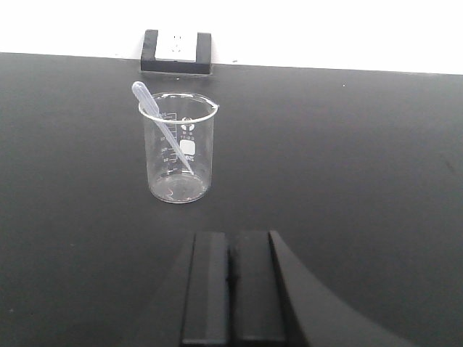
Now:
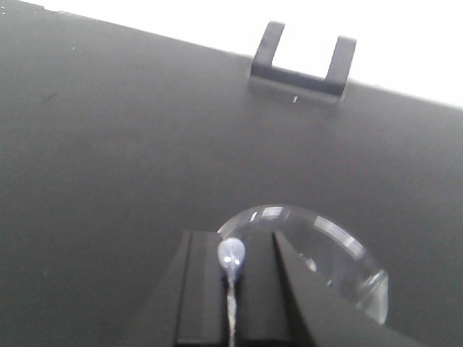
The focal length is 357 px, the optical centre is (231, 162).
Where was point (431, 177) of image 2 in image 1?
[270, 103]
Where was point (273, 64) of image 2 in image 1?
[156, 57]
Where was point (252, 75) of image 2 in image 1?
[142, 70]
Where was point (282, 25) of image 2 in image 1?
[156, 31]
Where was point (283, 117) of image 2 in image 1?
[171, 89]
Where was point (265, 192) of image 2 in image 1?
hidden
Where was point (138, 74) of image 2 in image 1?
[53, 81]
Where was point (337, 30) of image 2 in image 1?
[195, 28]
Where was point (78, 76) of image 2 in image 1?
[4, 89]
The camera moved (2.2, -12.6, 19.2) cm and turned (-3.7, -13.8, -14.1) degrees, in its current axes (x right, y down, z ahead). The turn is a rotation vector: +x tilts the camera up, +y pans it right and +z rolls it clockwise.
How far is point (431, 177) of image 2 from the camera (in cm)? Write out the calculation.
Same point in image 1: (270, 103)
Lens distortion: small
Without the rotation = (270, 103) rotated by (3.7, 13.8, 14.1) degrees = (379, 98)
Disparity in y = 98 - 177 = -79 px
Pixels from centre = 98 - 162 = -64 px
Depth = (focal length * move down - pixels from centre * move ahead) / disparity = (357 * (-12.6) - (-64) * 19.2) / (-79) = (-4498.2 - (-1228.8)) / (-79) = -3269.4 / (-79) = 41.4 cm
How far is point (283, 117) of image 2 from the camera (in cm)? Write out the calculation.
Same point in image 1: (171, 89)
Lens distortion: small
Without the rotation = (171, 89) rotated by (3.7, 13.8, 14.1) degrees = (279, 63)
Disparity in y = 63 - 117 = -54 px
Pixels from centre = 63 - 162 = -99 px
Depth = (focal length * move down - pixels from centre * move ahead) / disparity = (357 * (-12.6) - (-99) * 19.2) / (-54) = (-4498.2 - (-1900.8)) / (-54) = -2597.4 / (-54) = 48.1 cm
